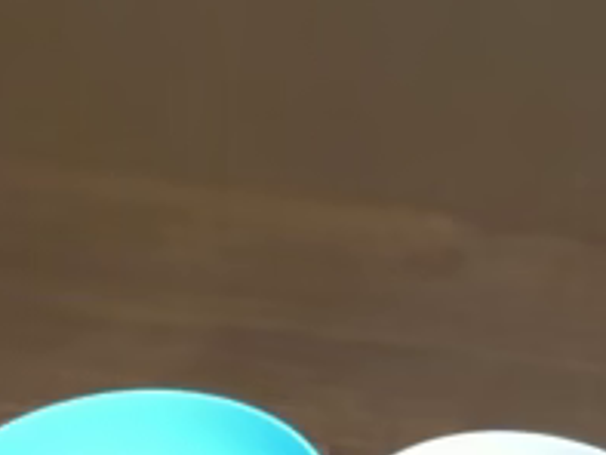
Depth of point column 358, row 305 from the viewer?

About 51.2 centimetres from the camera.

Work out which of point column 515, row 47 and point column 438, row 330 is closer to the camera.

The closer one is point column 438, row 330.

What's the front-to-back distance from point column 558, row 379 to point column 195, row 272, relative to the camera?

That's about 8.9 centimetres.

Is point column 103, row 127 more distant from the camera than 30 centimetres? Reply YES or NO.

YES

What is the true 3D distance from point column 515, row 47 to point column 358, row 305?

It's about 17.9 centimetres.

distance camera point column 244, row 102

Roughly 62.6 centimetres.

